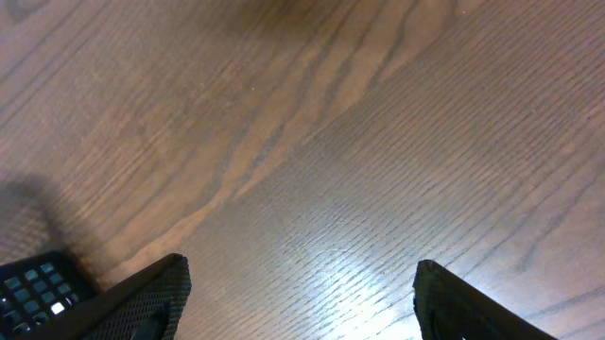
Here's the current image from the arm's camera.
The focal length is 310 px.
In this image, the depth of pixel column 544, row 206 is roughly 22 cm.
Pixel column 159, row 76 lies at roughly 26 cm from the camera.
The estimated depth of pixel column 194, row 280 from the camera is 28 cm.
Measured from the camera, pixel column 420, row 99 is 23 cm away.
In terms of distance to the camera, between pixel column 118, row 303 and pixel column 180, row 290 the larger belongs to pixel column 180, row 290.
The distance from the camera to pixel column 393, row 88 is 23 cm.
